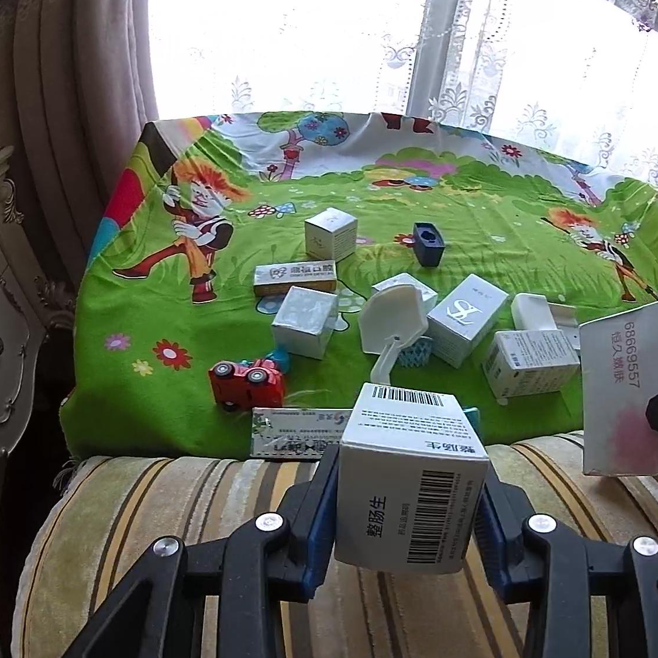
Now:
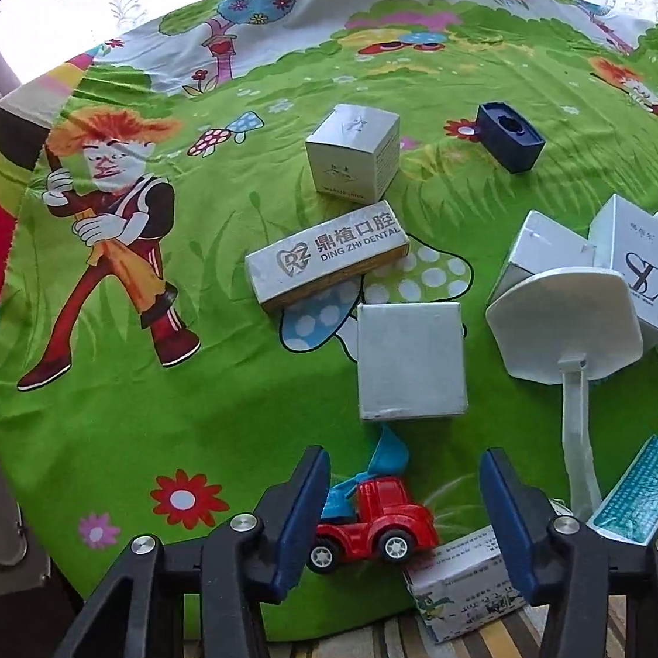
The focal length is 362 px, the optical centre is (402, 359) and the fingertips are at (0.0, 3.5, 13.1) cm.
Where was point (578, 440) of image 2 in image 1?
[377, 372]
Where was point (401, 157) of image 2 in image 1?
[358, 246]
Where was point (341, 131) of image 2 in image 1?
[323, 220]
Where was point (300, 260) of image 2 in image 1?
[280, 274]
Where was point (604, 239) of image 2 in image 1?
[450, 295]
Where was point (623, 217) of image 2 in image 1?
[470, 284]
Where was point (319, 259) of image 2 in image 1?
[289, 276]
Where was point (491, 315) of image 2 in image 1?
[360, 318]
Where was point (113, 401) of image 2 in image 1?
[161, 302]
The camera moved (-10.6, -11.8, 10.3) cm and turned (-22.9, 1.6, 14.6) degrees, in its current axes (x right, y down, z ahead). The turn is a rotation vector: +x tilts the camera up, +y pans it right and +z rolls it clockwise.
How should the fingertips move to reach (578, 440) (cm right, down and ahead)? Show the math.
In image 1: (377, 372)
Lens distortion: too large to triangulate
Depth by eye ~ 13.6 cm
Right of the camera ~ 7.3 cm
Down from the camera ~ 3.4 cm
Offset = (right, down, depth) - fingertips = (7.3, 3.4, 13.6) - (0.0, 3.5, 13.1) = (7.3, -0.1, 0.5) cm
Between the fingers? no
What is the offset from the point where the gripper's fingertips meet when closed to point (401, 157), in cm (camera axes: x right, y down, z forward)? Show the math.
In image 1: (358, 246)
Lens distortion: large, but it mostly cancels out here
Corrected for the turn = (358, 246) rotated by (22.9, -1.6, -14.6) degrees = (281, 76)
Shift in x = 281 - 401 = -120 px
Pixels from centre = 281 - 402 = -121 px
Depth = (focal length * move right - pixels from centre * move ahead) / shift = (362 * (-10.6) - (-121) * 10.3) / (-120) = (-3837.2 - (-1246.3)) / (-120) = -2590.9 / (-120) = 21.6 cm
Right of the camera ~ -0.1 cm
Down from the camera ~ -13.6 cm
Offset = (right, down, depth) - fingertips = (-0.1, -13.6, 21.6) - (0.0, 3.5, 13.1) = (-0.1, -17.1, 8.5) cm
Between the fingers? no
